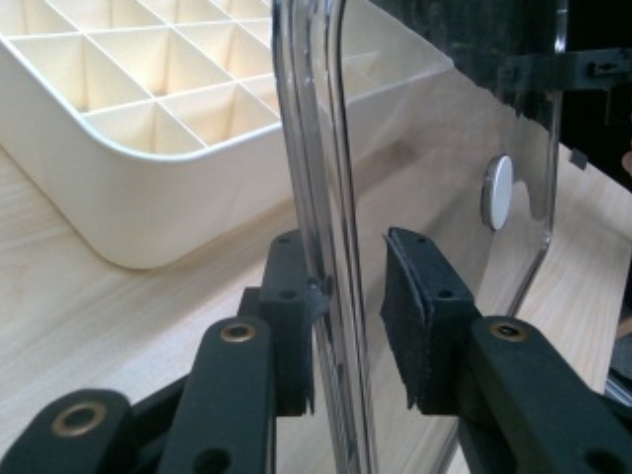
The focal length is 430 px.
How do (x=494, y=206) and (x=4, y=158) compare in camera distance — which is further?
(x=494, y=206)

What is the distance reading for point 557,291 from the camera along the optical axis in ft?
1.058

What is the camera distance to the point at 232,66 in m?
0.320

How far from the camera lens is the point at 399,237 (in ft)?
0.356

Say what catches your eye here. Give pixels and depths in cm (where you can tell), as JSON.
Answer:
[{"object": "lid", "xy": [441, 149]}, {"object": "tray", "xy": [68, 186], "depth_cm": 18.1}]

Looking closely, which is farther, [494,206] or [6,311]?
[494,206]

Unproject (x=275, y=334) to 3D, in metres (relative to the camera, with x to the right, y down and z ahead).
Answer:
(-0.007, 0.018, 0.077)

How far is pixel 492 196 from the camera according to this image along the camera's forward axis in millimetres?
248

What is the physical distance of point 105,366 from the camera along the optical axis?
0.171 meters

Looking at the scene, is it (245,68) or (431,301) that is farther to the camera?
(245,68)

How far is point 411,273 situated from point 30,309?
16.3cm

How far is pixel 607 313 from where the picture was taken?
0.327 m

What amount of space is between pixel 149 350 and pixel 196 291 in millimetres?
37

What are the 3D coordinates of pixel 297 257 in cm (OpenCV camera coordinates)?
(-0.4, 0.4, 9.3)

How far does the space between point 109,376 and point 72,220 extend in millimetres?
77

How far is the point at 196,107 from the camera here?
0.239m

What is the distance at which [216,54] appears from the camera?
1.006 feet

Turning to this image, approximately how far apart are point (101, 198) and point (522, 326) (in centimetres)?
15.5
